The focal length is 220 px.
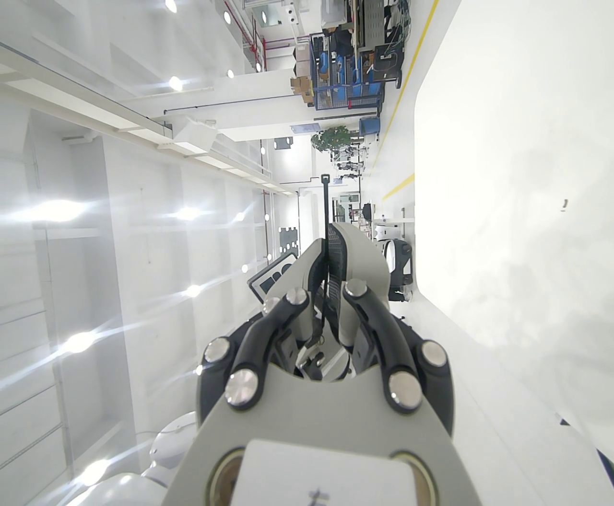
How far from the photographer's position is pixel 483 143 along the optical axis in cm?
32.3

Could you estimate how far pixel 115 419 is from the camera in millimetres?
3362

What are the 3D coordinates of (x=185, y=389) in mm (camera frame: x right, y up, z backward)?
(-2770, -3025, -4234)

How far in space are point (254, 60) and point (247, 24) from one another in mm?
715

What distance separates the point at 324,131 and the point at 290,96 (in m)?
1.117

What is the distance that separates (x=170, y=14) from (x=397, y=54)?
4.331m

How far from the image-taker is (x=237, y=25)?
5.417 metres

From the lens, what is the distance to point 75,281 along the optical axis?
3029 mm

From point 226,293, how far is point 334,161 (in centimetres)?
478.5

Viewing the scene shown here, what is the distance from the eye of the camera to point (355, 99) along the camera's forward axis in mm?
4347

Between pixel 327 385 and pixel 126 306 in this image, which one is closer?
pixel 327 385

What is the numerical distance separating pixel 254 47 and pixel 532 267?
7.853 metres

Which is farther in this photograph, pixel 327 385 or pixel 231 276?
pixel 231 276

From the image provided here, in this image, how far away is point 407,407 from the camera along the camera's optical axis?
0.054 m

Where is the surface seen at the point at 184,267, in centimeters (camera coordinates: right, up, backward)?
(-289.8, -63.1, -439.5)

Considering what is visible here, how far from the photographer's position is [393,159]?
3789 millimetres

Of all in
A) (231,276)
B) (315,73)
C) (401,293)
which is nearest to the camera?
(401,293)

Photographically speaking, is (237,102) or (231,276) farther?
(231,276)

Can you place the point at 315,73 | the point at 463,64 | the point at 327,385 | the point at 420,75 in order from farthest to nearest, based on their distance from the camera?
the point at 315,73 > the point at 420,75 > the point at 463,64 > the point at 327,385

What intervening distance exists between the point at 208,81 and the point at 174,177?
2.378m

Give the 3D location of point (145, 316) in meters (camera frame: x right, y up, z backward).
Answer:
(-3.083, -1.363, -3.667)

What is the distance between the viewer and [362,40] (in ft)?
10.486

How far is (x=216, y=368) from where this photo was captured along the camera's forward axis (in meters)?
0.067
